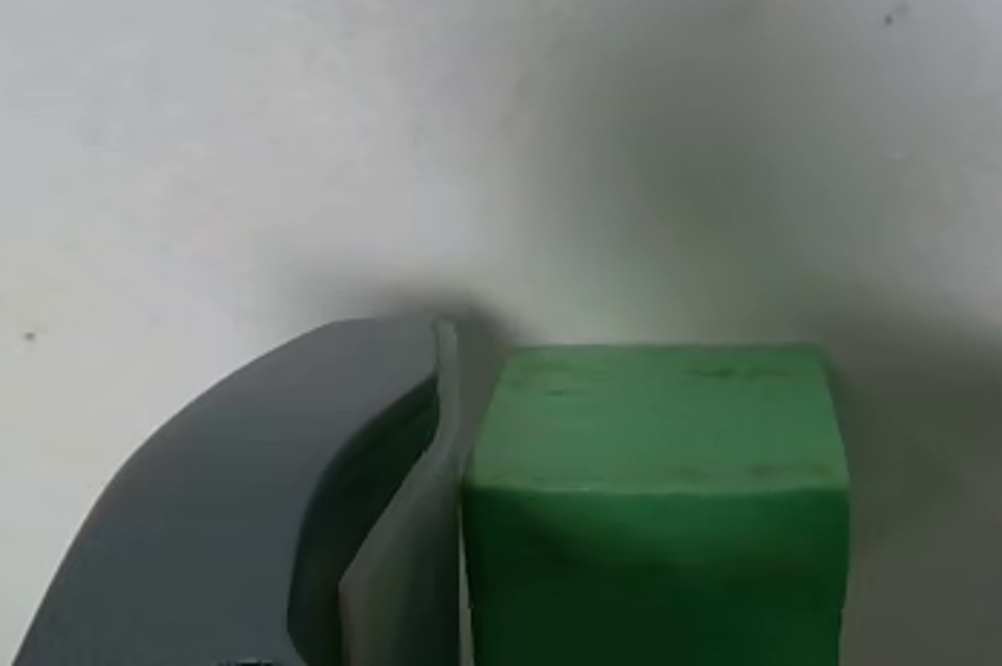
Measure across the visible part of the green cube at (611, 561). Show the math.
Real span ≈ 3.8 cm
Edges: (466, 561), (848, 561)
Span in pixels = 848 − 466 = 382 px
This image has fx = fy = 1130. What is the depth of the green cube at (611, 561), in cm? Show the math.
Depth = focal length × real span ÷ span in pixels = 1130 × 3.8 ÷ 382 = 11.2 cm
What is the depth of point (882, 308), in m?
0.136
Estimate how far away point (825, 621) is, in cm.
11.3
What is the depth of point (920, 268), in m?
0.132
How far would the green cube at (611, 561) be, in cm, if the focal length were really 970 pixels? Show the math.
Depth = focal length × real span ÷ span in pixels = 970 × 3.8 ÷ 382 = 9.6 cm
